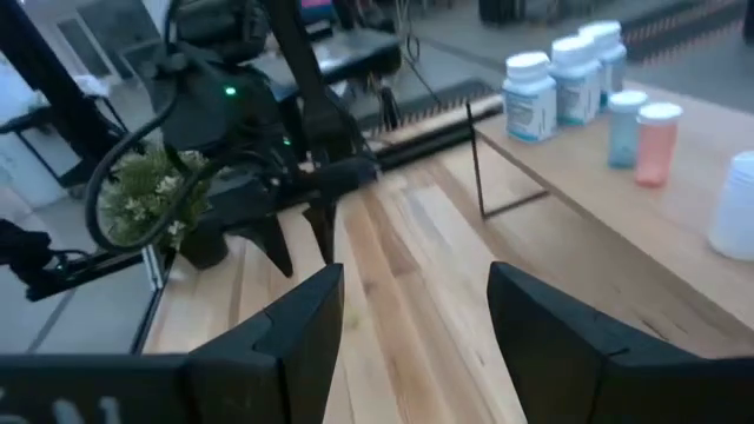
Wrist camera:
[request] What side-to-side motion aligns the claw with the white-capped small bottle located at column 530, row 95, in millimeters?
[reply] right by 137
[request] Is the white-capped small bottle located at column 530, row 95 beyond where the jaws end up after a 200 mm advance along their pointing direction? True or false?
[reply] true
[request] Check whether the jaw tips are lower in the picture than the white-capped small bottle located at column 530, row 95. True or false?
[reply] true
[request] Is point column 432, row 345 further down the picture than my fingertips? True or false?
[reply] true
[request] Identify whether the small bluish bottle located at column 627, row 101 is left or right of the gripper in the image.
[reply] right
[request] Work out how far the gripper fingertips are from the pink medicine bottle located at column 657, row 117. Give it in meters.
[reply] 0.271
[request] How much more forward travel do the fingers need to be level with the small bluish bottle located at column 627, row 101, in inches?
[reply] 8.6
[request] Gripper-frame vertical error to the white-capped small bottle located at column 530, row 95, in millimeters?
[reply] up by 32
